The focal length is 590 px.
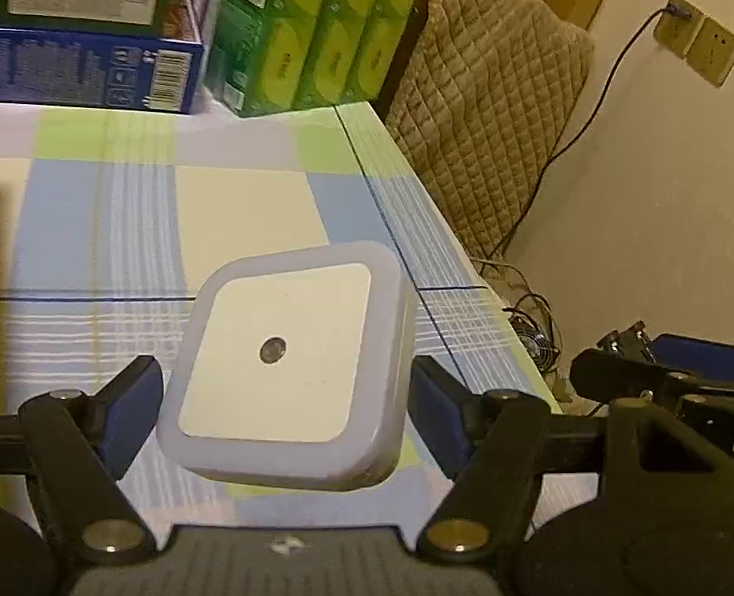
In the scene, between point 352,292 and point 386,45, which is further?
point 386,45

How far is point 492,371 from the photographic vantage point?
0.533m

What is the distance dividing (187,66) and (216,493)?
0.446 meters

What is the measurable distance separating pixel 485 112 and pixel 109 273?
28.53 inches

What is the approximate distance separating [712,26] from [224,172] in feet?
2.638

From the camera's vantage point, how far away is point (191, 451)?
0.426 feet

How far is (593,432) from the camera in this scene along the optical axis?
97mm

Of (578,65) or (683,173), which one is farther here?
(578,65)

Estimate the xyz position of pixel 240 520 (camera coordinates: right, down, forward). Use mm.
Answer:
(-77, 145, 354)

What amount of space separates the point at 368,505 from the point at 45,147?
44.6 cm

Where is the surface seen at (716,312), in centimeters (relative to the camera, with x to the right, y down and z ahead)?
(57.0, 4.1, 83.5)

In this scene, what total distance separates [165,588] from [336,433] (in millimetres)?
69

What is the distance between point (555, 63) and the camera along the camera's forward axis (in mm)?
950

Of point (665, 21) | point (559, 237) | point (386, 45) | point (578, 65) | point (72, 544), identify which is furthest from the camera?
point (559, 237)

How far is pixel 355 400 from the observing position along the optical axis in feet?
0.405

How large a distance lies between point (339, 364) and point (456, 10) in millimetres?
810

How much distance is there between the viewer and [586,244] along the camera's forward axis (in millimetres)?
1066

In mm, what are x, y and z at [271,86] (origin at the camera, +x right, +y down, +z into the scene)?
(-110, -249, 655)

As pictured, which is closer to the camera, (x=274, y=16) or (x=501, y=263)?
(x=274, y=16)

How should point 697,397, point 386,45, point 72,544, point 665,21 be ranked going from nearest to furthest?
1. point 72,544
2. point 697,397
3. point 386,45
4. point 665,21

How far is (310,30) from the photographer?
0.630 metres

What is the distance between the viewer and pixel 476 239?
117.5 centimetres

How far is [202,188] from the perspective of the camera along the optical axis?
0.553 m
